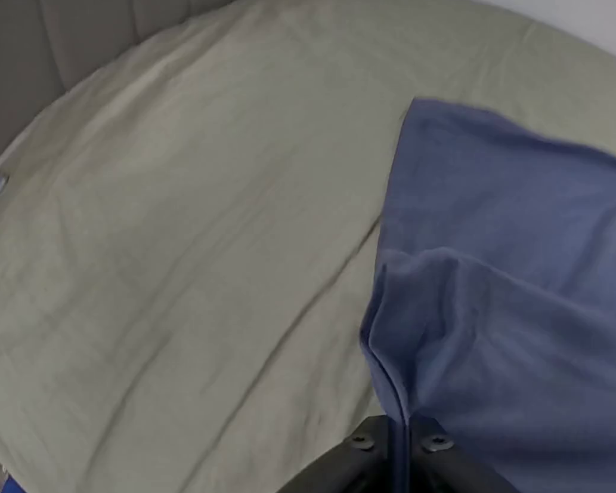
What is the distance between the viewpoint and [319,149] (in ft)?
0.867

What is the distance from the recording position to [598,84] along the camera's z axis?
403 millimetres

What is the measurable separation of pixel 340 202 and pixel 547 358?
163 mm

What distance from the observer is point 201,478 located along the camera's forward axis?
0.131m

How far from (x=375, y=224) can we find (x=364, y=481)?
0.542ft

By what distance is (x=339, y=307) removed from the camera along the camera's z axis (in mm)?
180

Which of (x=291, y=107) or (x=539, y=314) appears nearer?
(x=539, y=314)

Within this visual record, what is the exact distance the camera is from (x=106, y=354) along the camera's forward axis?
0.172 m

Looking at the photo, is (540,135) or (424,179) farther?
(540,135)

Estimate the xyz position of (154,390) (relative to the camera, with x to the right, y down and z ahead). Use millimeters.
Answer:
(-84, 71, 158)

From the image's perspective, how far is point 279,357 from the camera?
0.165m

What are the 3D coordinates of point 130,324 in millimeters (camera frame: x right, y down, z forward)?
(-107, 42, 183)

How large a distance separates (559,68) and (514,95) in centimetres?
23.2

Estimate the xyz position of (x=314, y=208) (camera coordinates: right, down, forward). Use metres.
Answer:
(0.004, -0.025, 0.225)

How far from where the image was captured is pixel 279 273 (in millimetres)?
196

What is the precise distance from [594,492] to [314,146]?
1.005 ft

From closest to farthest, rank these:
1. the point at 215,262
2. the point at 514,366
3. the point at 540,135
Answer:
the point at 514,366 → the point at 215,262 → the point at 540,135

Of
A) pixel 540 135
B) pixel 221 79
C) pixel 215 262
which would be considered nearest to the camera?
pixel 215 262

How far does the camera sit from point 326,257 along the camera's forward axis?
0.659 feet

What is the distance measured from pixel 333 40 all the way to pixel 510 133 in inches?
11.30

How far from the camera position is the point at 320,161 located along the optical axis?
255mm

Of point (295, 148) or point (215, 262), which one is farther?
point (295, 148)

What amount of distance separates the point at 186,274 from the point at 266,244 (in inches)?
2.07
